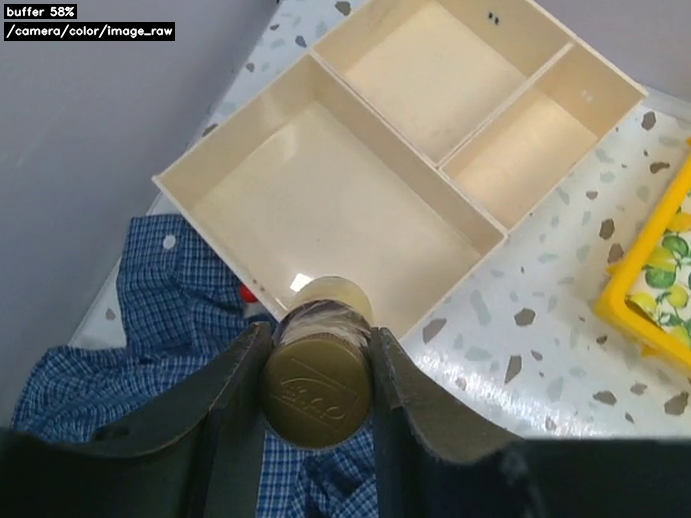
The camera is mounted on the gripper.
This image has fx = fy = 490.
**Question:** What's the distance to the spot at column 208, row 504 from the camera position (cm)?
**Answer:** 6.5

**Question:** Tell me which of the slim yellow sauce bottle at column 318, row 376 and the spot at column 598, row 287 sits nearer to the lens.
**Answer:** slim yellow sauce bottle at column 318, row 376

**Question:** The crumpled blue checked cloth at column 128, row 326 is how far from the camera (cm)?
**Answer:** 42.3

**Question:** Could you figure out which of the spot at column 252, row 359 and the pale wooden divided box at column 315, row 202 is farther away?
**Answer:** pale wooden divided box at column 315, row 202

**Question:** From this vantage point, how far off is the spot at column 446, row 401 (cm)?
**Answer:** 8.8

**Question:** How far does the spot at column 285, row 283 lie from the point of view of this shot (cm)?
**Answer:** 42.8

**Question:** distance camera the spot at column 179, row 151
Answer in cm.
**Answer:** 48.6

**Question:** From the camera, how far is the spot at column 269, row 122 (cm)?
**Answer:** 43.9

